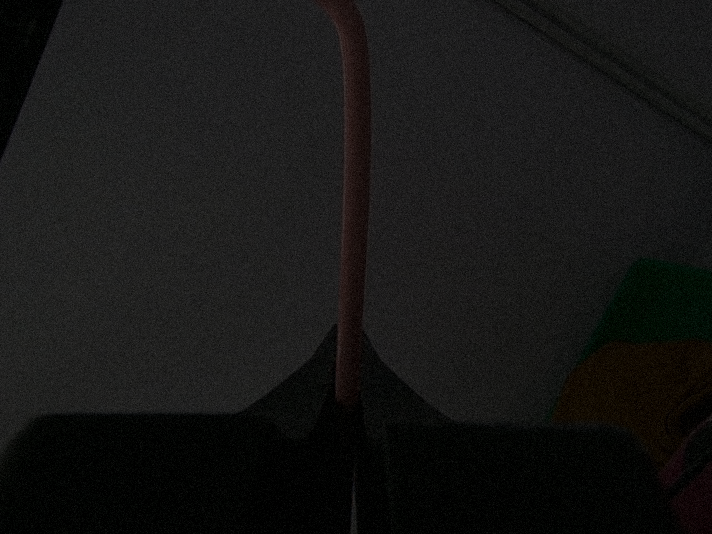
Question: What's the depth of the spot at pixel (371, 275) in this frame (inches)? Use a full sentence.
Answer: Looking through the camera, the spot at pixel (371, 275) is about 25.2 inches away.

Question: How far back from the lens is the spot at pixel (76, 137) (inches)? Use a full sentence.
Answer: Seen from the camera, the spot at pixel (76, 137) lies at a depth of 22.0 inches.

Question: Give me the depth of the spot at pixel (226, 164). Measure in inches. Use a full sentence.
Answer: The distance from the camera to the spot at pixel (226, 164) is 23.1 inches.

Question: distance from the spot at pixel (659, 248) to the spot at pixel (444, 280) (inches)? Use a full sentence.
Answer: Going straight from the spot at pixel (659, 248) to the spot at pixel (444, 280) covers 14.0 inches.

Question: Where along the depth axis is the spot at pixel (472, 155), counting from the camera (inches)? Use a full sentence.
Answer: The spot at pixel (472, 155) appears at a camera distance of 24.5 inches.

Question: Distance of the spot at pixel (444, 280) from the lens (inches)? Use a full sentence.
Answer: The z-distance from the camera to the spot at pixel (444, 280) is 25.8 inches.

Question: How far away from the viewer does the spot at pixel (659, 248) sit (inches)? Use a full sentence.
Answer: The depth of the spot at pixel (659, 248) is 27.0 inches.

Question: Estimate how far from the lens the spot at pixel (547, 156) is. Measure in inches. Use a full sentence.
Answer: The camera's distance to the spot at pixel (547, 156) comes out to 25.1 inches.

